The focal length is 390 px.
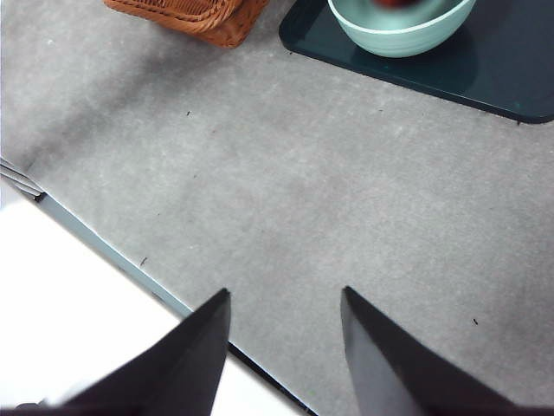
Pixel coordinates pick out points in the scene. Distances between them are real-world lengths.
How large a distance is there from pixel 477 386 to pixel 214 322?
6.1cm

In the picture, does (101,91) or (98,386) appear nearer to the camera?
(98,386)

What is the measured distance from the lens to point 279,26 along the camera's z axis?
1.332 feet

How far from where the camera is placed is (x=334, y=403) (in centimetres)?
26.3

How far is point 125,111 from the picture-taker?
0.444m

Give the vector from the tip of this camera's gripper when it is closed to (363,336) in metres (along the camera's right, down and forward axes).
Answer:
(0.018, 0.001, -0.029)

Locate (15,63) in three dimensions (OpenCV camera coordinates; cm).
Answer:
(-39.0, -20.8, 56.6)

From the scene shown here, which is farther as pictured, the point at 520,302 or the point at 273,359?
the point at 273,359

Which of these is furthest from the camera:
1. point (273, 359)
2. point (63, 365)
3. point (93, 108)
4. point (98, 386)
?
point (93, 108)

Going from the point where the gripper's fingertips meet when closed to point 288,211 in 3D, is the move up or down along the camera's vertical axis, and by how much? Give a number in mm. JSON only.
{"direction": "up", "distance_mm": 26}

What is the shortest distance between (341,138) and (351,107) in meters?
0.032

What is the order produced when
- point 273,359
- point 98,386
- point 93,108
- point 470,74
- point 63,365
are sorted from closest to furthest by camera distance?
point 98,386 → point 273,359 → point 470,74 → point 63,365 → point 93,108

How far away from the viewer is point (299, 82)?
1.230ft

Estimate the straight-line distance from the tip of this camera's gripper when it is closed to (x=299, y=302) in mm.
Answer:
179

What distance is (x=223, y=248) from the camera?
33.5 centimetres

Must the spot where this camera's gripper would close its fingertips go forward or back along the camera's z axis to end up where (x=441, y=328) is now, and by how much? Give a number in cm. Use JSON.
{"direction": "forward", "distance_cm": 13.5}

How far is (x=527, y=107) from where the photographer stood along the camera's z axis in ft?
0.941

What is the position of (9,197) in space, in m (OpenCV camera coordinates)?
(-0.318, -0.011, 0.455)

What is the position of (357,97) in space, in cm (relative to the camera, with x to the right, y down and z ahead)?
(6.6, -9.7, 34.7)

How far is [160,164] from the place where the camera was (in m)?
0.396

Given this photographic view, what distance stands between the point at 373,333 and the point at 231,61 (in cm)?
38.1

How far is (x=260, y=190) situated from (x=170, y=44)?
0.239 meters

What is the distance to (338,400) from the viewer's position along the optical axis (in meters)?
0.263

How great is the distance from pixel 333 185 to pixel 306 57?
0.144m

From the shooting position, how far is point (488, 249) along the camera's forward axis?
0.267 meters

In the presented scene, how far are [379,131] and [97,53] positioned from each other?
389 mm

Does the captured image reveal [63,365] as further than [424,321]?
Yes
